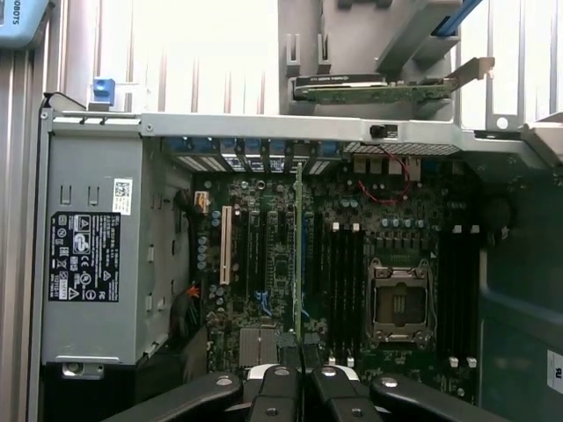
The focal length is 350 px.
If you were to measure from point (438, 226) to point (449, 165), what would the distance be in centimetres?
7.0

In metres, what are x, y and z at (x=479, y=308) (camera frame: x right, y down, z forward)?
(0.226, 0.106, 0.389)

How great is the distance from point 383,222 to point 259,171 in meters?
0.149

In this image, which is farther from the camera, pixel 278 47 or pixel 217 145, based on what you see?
pixel 278 47

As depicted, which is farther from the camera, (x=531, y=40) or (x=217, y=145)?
(x=531, y=40)

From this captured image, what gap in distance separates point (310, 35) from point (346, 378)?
407mm

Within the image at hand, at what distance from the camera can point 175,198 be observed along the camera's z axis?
0.332 m

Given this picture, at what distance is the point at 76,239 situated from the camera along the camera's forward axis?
24.5 cm

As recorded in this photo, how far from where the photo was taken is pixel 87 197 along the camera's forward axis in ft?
0.806

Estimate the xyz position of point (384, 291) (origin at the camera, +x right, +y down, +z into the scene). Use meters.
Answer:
(0.117, 0.086, 0.389)

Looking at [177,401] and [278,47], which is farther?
[278,47]

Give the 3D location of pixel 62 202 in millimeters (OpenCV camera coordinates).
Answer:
(-156, -9, 245)

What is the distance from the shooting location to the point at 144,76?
0.412m

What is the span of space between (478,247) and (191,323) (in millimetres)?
328

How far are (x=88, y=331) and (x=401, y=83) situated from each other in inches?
13.54

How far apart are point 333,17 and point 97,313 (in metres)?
0.400

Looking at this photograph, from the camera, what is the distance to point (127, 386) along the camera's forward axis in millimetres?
243

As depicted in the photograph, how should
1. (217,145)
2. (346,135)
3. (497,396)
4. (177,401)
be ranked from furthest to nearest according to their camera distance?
(497,396)
(217,145)
(346,135)
(177,401)

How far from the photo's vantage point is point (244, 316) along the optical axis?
39.0cm

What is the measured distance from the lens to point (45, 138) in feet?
0.796

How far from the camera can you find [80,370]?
0.806 ft

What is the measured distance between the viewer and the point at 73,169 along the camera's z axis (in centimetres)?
24.5

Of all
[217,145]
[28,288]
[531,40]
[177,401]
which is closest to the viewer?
[177,401]
